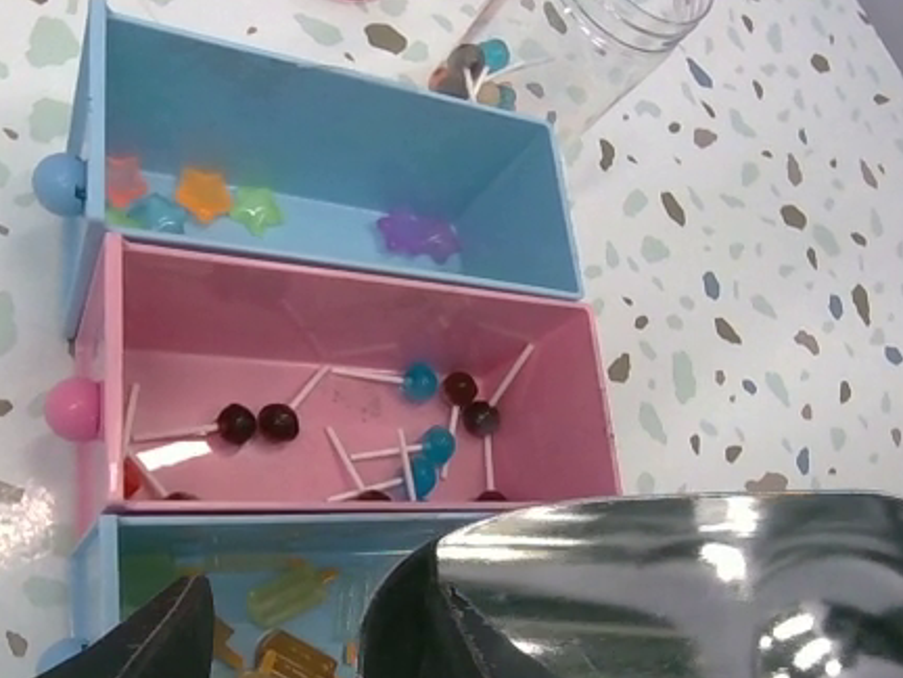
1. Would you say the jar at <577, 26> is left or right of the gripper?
right
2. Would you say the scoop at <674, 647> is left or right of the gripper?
right
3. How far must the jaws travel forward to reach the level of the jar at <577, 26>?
21.5cm
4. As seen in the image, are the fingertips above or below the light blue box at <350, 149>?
below
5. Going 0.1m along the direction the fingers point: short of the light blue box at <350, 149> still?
yes
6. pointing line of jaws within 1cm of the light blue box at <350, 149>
no
